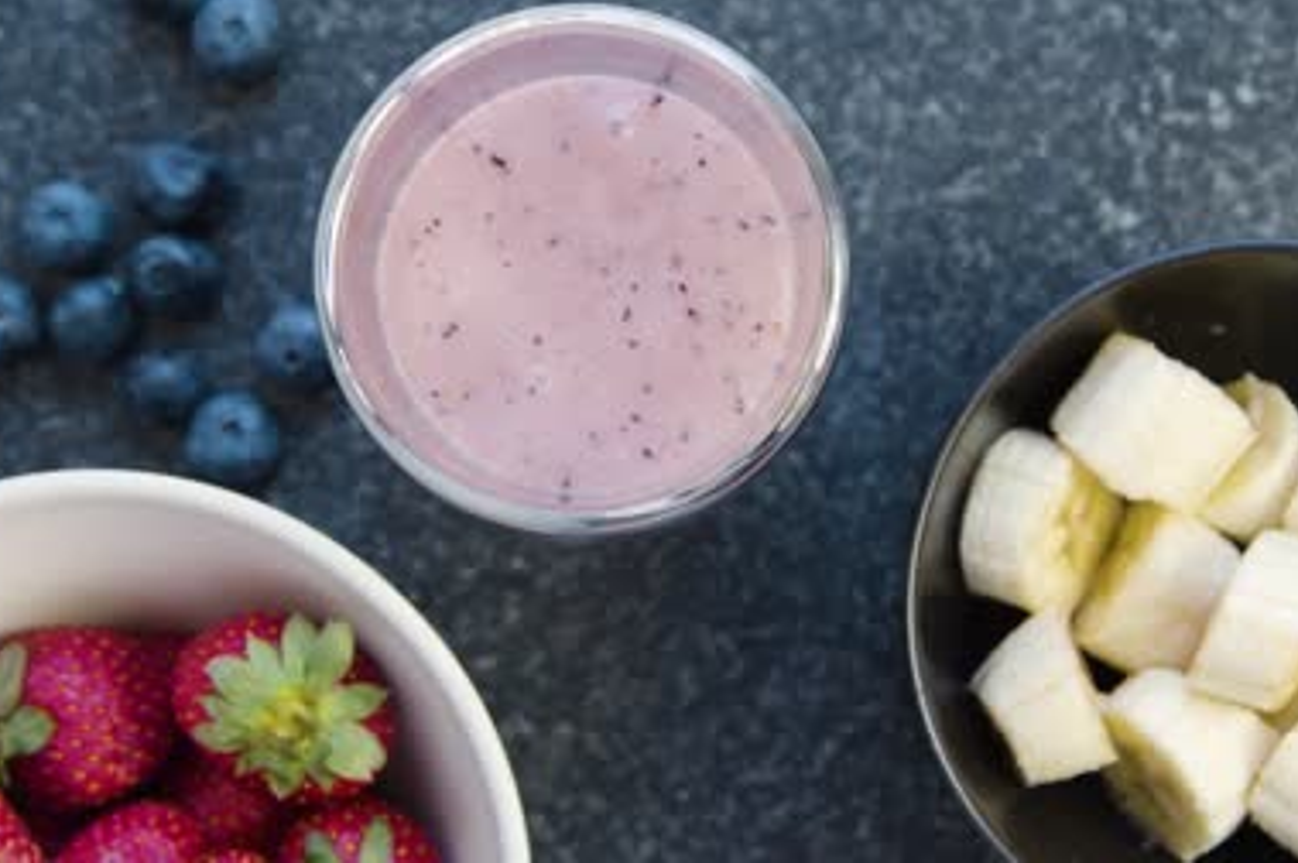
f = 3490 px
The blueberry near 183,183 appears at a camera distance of 57.9 centimetres.
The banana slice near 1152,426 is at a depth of 55.0 centimetres.
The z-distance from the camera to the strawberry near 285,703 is 51.6 centimetres.
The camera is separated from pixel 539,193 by 55.5 centimetres.
